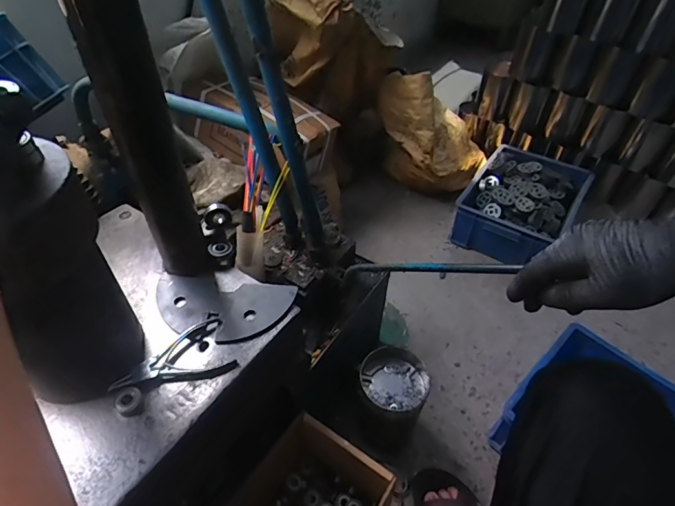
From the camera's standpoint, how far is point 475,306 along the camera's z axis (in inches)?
45.11

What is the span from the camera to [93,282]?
434 millimetres

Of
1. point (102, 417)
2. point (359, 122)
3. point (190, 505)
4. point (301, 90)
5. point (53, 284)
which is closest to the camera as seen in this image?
point (53, 284)

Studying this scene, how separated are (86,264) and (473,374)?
2.881ft

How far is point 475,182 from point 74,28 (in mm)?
1168

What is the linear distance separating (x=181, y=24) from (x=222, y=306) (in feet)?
2.568

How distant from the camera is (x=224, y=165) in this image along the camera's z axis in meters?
0.901

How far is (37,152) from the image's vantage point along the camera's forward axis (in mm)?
368

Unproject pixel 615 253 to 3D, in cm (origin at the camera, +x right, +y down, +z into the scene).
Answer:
(22.9, 0.1, 35.1)

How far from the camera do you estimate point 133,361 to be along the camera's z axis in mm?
501

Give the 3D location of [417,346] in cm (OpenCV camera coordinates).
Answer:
(20.1, 23.7, 107.5)

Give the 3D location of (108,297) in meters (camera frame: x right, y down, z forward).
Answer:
(-0.252, 0.049, 0.470)

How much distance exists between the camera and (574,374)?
1.477 feet

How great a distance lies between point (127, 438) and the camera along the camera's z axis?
17.95 inches

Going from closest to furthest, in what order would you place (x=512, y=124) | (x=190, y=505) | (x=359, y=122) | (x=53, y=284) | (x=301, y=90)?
(x=53, y=284) → (x=190, y=505) → (x=301, y=90) → (x=359, y=122) → (x=512, y=124)

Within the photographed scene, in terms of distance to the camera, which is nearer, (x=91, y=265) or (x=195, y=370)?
(x=91, y=265)

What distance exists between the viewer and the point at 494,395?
3.229ft

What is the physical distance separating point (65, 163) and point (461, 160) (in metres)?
1.293

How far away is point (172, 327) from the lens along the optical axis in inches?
21.65

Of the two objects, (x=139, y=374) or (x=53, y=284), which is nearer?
(x=53, y=284)

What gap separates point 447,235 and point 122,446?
1100 mm

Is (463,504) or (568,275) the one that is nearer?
(568,275)

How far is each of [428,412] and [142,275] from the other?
682 millimetres
